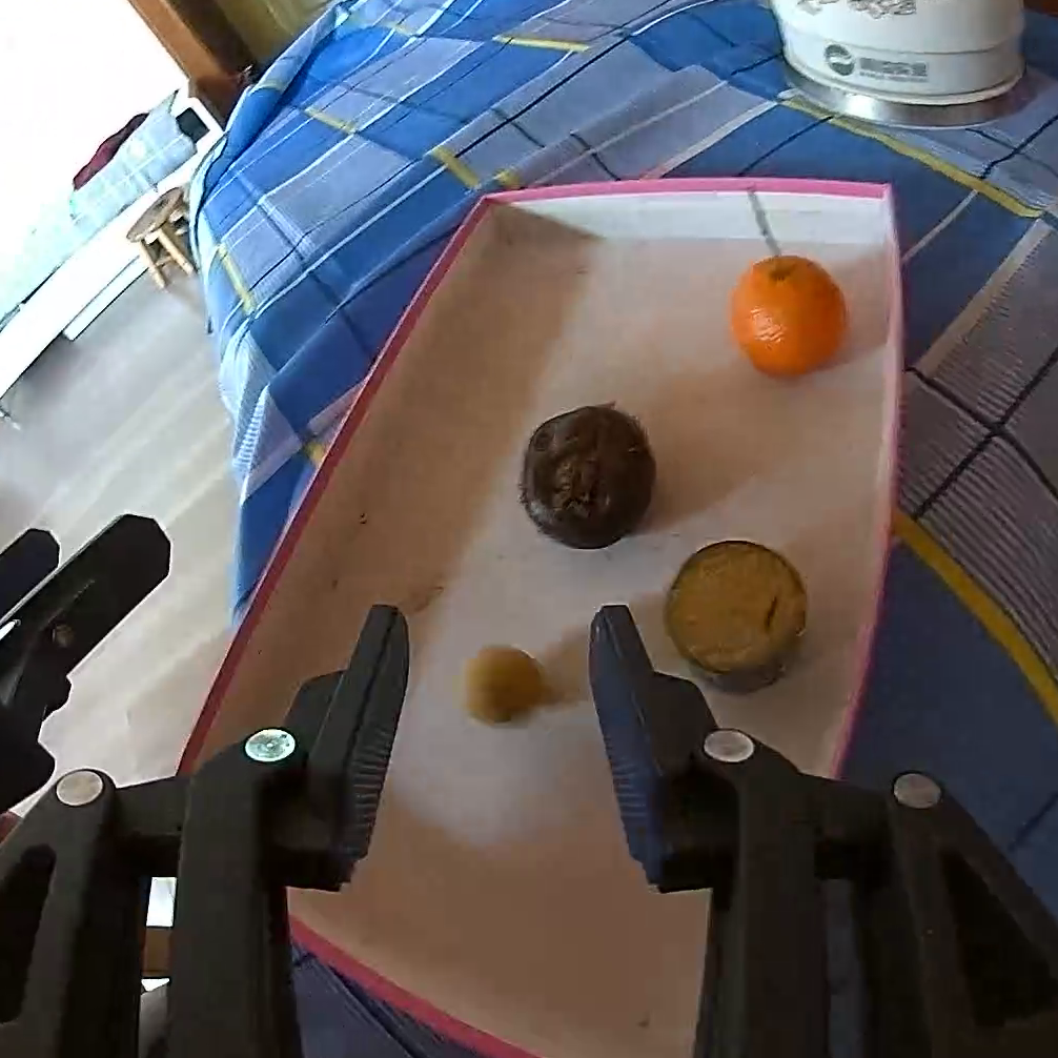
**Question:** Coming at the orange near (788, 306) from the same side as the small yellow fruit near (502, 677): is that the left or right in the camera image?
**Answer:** left

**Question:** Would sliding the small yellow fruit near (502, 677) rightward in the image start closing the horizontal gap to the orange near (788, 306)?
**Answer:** yes

